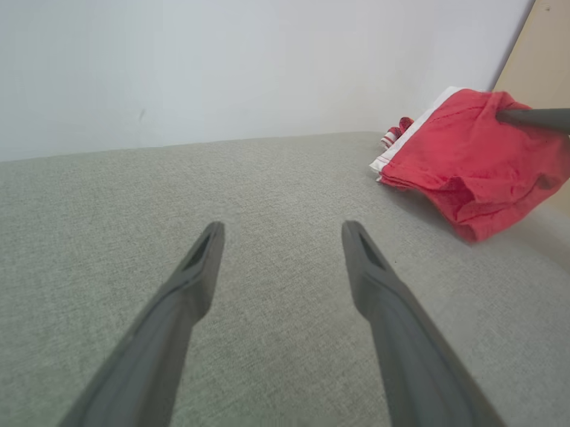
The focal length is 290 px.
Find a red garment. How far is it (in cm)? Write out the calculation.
Position in the image: (489, 166)
Edges: (425, 122), (537, 204)
Span in pixels = sqrt((537 - 425)^2 + (204 - 122)^2) = 139 px
True span ≈ 13.7 cm
Depth = focal length * true span / span in pixels = 290 * 13.7 / 139 = 28.6 cm
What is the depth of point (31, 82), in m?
0.35
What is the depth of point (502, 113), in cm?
29.1
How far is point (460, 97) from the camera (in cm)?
32.3
